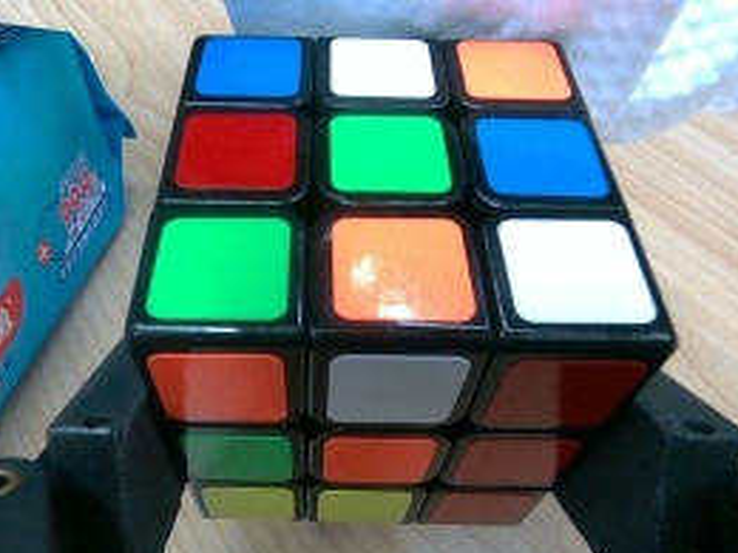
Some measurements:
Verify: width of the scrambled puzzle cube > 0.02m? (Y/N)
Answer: Y.
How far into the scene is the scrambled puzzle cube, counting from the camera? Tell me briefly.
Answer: It's 0.063m away.
